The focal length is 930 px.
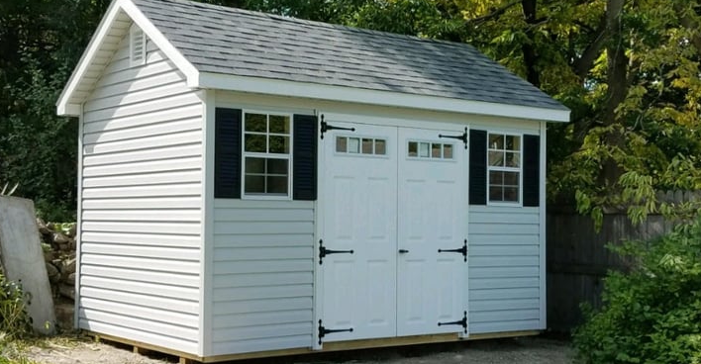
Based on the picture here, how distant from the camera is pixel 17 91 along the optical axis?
61.7 feet

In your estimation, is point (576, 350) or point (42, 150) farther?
point (42, 150)

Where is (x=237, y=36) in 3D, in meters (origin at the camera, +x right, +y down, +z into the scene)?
(-1.15, -1.48, 9.41)

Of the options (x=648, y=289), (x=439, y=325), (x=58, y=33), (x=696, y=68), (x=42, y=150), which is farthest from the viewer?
(x=58, y=33)

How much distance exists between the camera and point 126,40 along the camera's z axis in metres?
9.75

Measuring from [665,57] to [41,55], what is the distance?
43.8 feet

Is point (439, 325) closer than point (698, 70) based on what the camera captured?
Yes

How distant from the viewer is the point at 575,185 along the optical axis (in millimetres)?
12749

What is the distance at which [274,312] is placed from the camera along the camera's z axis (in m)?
8.60

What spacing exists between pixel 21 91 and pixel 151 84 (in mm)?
9706

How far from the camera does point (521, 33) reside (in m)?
14.1

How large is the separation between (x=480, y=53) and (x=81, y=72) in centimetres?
517

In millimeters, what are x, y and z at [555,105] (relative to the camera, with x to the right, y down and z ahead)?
(2401, -897, 10894)

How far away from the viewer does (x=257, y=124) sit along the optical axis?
28.1 ft

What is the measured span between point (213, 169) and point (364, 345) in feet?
8.08

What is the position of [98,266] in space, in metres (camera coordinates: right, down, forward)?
(-2.74, 0.92, 10.11)

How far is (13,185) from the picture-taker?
16659 mm

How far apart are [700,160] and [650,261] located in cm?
738

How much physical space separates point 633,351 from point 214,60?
14.7ft

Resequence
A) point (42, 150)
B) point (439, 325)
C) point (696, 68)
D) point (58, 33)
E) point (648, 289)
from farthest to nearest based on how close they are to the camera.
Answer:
point (58, 33) → point (42, 150) → point (696, 68) → point (439, 325) → point (648, 289)

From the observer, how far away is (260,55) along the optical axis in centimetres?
900

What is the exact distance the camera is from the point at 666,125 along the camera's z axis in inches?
585

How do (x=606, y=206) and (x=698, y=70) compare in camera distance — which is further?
(x=698, y=70)
